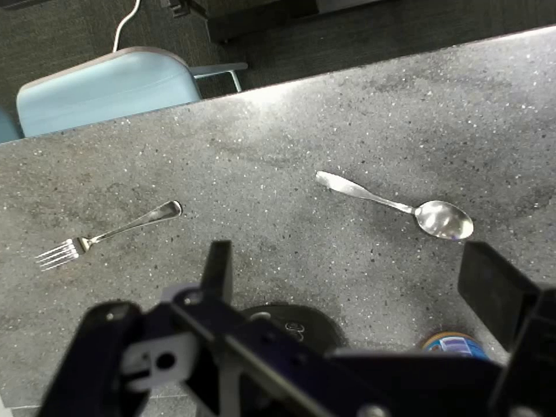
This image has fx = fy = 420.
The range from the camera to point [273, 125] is forty-seven centimetres.
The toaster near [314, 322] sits forty-nine centimetres from the camera.
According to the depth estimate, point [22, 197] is fifty-three centimetres from the camera.
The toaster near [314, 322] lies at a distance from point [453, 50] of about thirty-two centimetres.
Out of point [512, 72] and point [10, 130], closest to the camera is point [512, 72].
